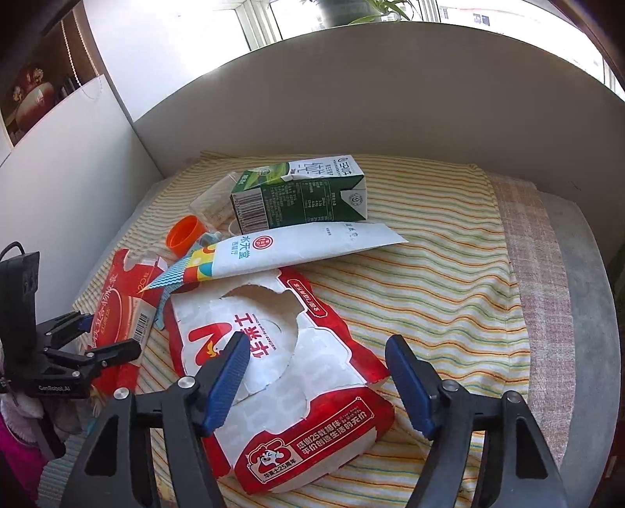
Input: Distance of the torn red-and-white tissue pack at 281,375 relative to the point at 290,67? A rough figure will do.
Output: Roughly 37 centimetres
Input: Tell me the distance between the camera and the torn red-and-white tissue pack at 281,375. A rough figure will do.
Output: Roughly 11 centimetres
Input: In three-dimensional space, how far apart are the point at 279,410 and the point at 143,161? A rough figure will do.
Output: Roughly 70 centimetres
